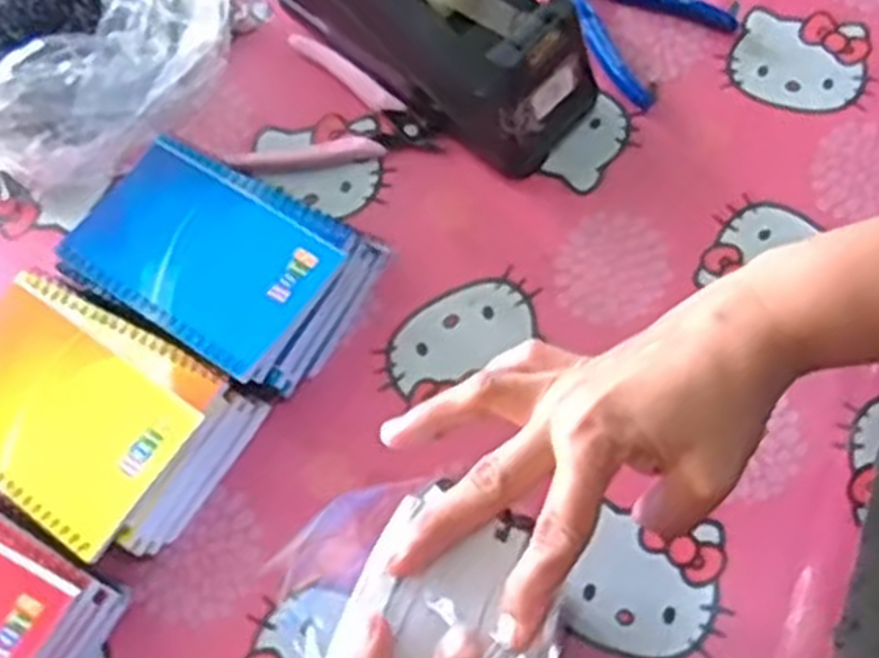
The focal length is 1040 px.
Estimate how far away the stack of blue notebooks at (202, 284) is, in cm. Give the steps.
Edges: (102, 196), (345, 335)
True span ≈ 15.0 cm
Span in pixels = sqrt((345 - 102)^2 + (335 - 196)^2) = 280 px
Depth = focal length * true span / span in pixels = 1040 * 15.0 / 280 = 55.7 cm
